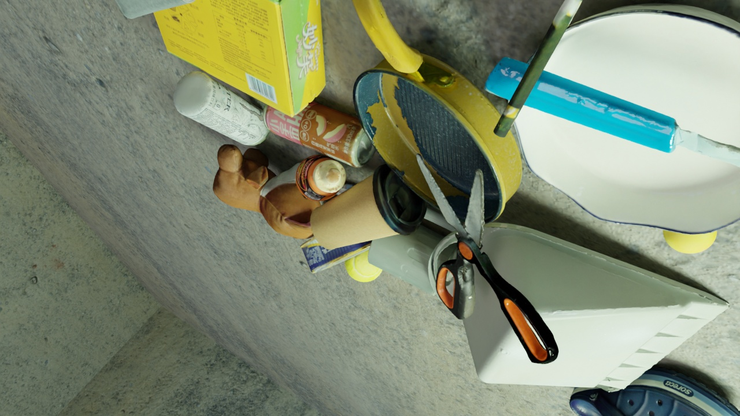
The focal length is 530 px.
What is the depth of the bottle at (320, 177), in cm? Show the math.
Edges: (295, 177), (345, 177)
Physical size across the view ≈ 6.7 cm
Size in pixels = 345 − 295 = 50 px
Distance from the camera = focal length × physical size ÷ size in pixels = 530 × 6.7 ÷ 50 = 71.0 cm
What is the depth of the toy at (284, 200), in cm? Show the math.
Edges: (218, 150), (319, 205)
Physical size across the view ≈ 18.0 cm
Size in pixels = √((319 − 218)² + (205 − 150)²) = 115 px
Distance from the camera = focal length × physical size ÷ size in pixels = 530 × 18.0 ÷ 115 = 83.0 cm
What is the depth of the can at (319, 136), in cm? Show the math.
Edges: (263, 107), (374, 153)
Physical size across the view ≈ 15.1 cm
Size in pixels = √((374 − 263)² + (153 − 107)²) = 120 px
Distance from the camera = focal length × physical size ÷ size in pixels = 530 × 15.1 ÷ 120 = 66.7 cm
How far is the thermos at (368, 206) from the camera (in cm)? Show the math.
Edges: (320, 245), (408, 187)
Physical size across the view ≈ 13.5 cm
Size in pixels = √((408 − 320)² + (245 − 187)²) = 105 px
Distance from the camera = focal length × physical size ÷ size in pixels = 530 × 13.5 ÷ 105 = 68.1 cm
